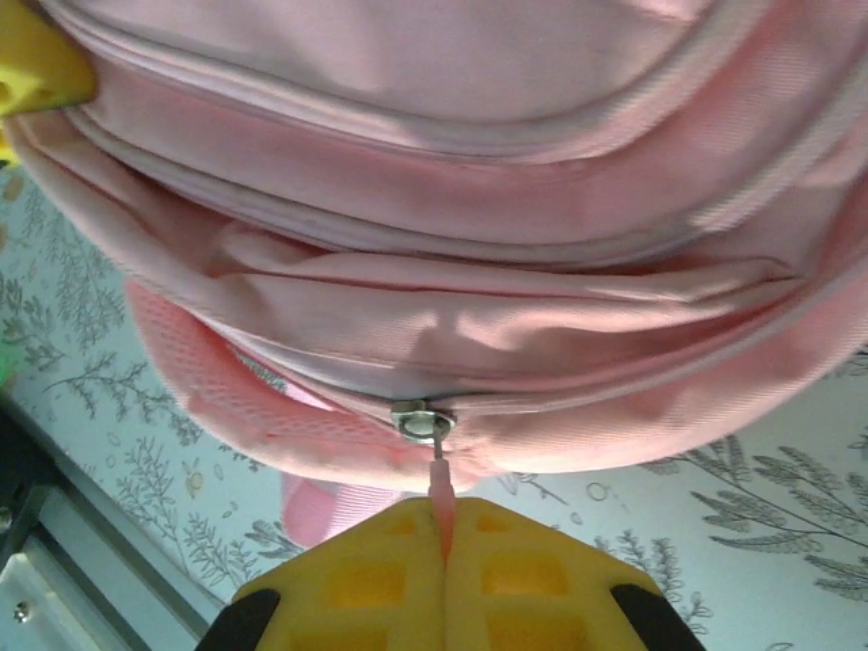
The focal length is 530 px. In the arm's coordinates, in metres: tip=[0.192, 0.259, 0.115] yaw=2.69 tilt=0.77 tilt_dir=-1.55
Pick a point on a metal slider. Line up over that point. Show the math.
Metal slider: pixel (423, 421)
Spot straight below the gripper: (559, 487)
Gap right in the image: about -0.013 m
Gap up in the image: about 0.020 m
Image right, in the arm's axes = (cos(yaw), sin(yaw)) = (cos(2.69), sin(2.69)) = (-0.900, 0.436)
Image up, in the arm's axes = (-sin(yaw), cos(yaw)) = (-0.436, -0.900)
Move = gap right * image right + gap up * image up = -0.013 * (-0.900, 0.436) + 0.020 * (-0.436, -0.900) = (0.003, -0.024) m
New position = tip + move = (0.192, 0.259) + (0.003, -0.024) = (0.195, 0.235) m
Length of the move = sqrt(0.003^2 + (-0.024)^2) = 0.024 m
Already lined up (within 0.02 m)? 0.024 >= 0.02, so no
